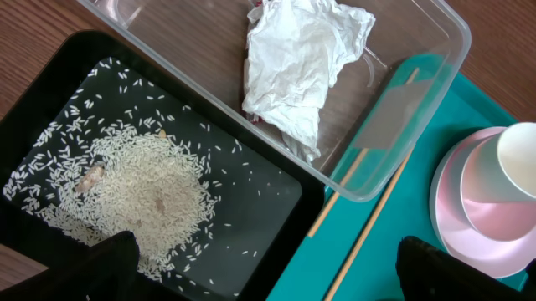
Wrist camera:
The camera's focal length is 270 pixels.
Q1. Please report the left/right offset of the tissue located at 310,33 from the gripper.
A1. About 3.8 centimetres to the right, I think.

Q2. Please report the left/right offset of the black tray located at 38,241 from the gripper.
A2. About 20.7 centimetres to the left, I think.

Q3. how far ahead of the gripper tips is the tissue located at 310,33 along its axis
A3. Around 21.0 centimetres to go.

Q4. how far forward along the approach axis is the black tray located at 38,241 relative to the finger tips
A4. 10.8 centimetres forward.

